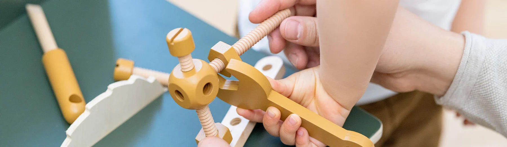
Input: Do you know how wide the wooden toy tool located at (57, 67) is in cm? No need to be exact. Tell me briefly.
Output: 3 cm
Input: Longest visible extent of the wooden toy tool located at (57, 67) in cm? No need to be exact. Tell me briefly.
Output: I'd say 15 cm.
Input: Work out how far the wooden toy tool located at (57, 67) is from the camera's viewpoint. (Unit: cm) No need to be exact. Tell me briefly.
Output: The camera is 53 cm from the wooden toy tool located at (57, 67).
